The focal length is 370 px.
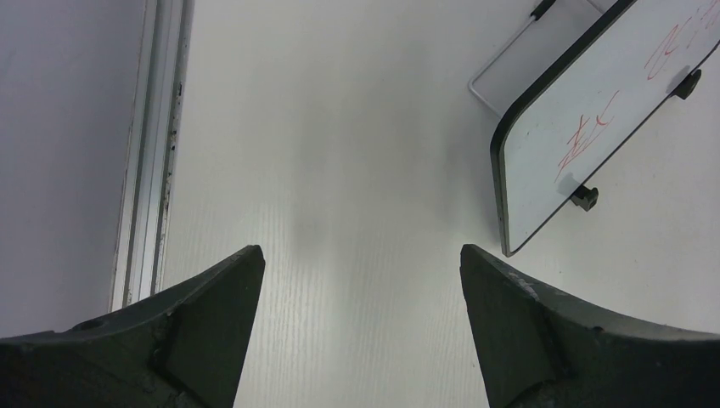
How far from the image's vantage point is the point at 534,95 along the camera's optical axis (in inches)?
6.76

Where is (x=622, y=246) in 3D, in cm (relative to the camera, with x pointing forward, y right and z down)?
(37.3, 26.4, 4.3)

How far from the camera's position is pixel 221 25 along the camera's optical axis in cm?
34.4

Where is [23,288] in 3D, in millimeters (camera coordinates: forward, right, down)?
(290, -273, 66)

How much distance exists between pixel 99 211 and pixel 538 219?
39.9cm

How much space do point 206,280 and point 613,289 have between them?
40.5 cm

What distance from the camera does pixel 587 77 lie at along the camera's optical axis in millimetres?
200

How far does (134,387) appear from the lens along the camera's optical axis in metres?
0.068

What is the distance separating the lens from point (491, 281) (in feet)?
0.364

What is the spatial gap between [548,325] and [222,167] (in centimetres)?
32.1

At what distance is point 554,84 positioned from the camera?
0.579 ft

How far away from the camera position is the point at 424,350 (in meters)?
0.351

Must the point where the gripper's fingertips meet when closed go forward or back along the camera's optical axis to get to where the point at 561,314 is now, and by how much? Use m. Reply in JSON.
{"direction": "back", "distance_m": 0.071}

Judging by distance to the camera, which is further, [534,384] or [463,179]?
[463,179]

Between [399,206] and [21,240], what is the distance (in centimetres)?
30.8

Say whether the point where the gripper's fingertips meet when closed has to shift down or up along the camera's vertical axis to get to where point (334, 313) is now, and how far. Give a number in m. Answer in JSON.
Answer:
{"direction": "down", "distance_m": 0.083}

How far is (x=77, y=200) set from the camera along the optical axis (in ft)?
1.042

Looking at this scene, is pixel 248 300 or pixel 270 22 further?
pixel 270 22

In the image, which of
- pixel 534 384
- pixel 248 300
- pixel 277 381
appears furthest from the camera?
pixel 277 381

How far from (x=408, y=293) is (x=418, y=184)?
0.105 meters

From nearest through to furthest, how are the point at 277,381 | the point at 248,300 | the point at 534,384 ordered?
the point at 534,384
the point at 248,300
the point at 277,381

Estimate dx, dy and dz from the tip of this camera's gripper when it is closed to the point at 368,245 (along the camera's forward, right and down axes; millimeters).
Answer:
(200, 5, 19)

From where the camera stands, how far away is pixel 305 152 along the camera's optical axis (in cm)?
34.6

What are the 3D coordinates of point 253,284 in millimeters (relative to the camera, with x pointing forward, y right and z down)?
(136, -42, 29)

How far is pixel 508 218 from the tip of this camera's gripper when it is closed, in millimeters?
135

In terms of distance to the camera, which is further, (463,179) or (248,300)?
(463,179)

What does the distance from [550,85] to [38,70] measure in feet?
1.166
